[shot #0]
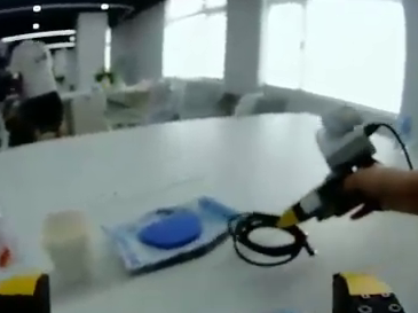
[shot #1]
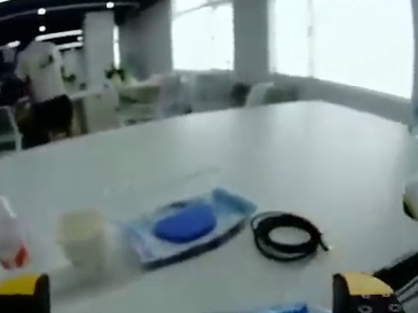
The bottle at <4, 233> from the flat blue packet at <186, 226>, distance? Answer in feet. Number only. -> 0.9
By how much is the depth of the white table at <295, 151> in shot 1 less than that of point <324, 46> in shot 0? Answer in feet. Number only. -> 4.7
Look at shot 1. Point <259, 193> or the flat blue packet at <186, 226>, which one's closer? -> flat blue packet at <186, 226>
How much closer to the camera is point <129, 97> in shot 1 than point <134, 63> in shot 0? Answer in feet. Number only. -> 7.2
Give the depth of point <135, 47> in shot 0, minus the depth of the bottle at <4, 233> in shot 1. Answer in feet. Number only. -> 16.4
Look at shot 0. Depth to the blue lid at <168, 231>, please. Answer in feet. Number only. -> 1.2
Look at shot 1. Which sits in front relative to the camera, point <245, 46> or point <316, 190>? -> point <316, 190>
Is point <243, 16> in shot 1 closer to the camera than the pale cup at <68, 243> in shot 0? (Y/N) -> N.
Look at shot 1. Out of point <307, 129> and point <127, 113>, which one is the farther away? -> point <127, 113>
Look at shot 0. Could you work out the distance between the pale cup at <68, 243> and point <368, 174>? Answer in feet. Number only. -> 1.2
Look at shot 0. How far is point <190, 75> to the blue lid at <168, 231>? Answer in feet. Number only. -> 12.8
